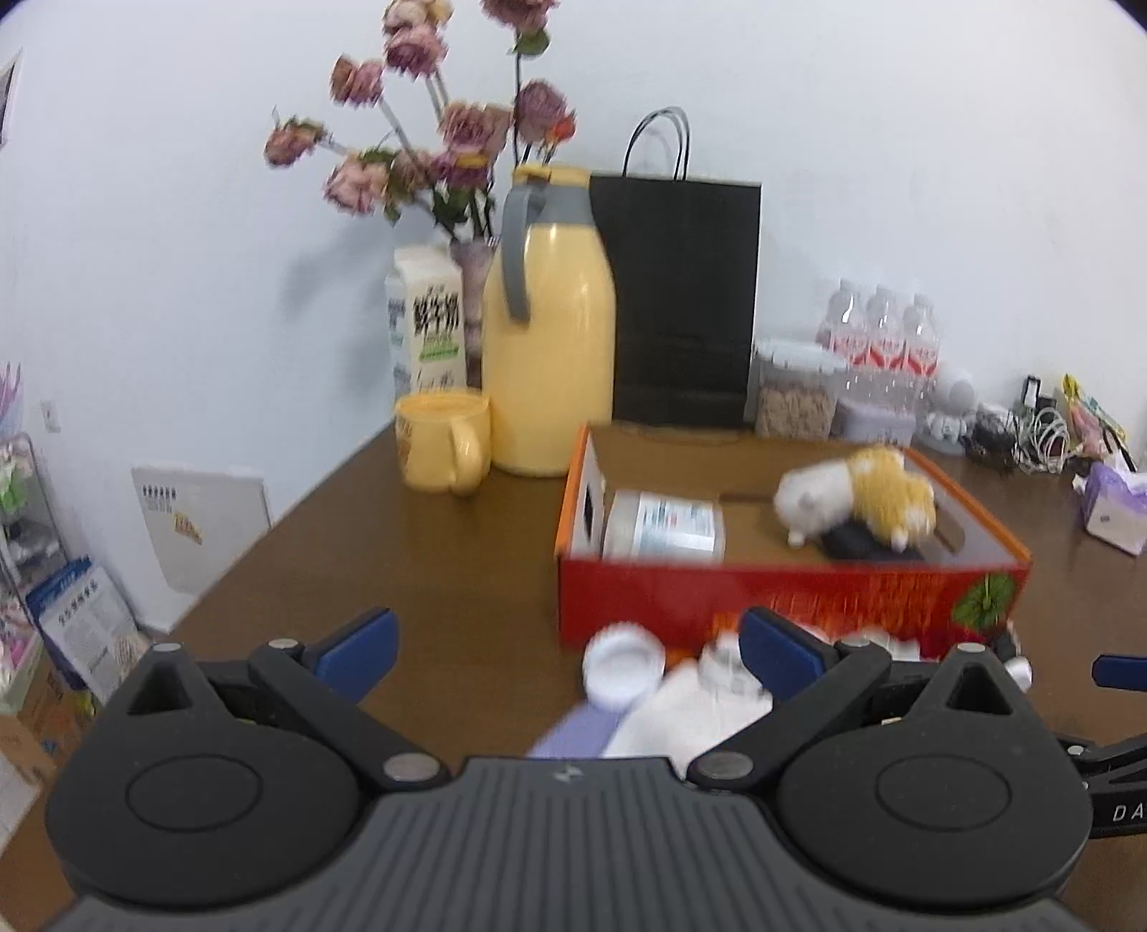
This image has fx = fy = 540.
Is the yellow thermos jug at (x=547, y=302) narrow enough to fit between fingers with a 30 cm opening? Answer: Yes
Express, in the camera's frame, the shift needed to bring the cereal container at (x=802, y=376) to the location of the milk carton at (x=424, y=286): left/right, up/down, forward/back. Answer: 44.5 cm left, then 9.2 cm up, then 4.1 cm back
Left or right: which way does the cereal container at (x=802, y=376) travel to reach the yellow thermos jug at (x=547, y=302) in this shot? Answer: Left
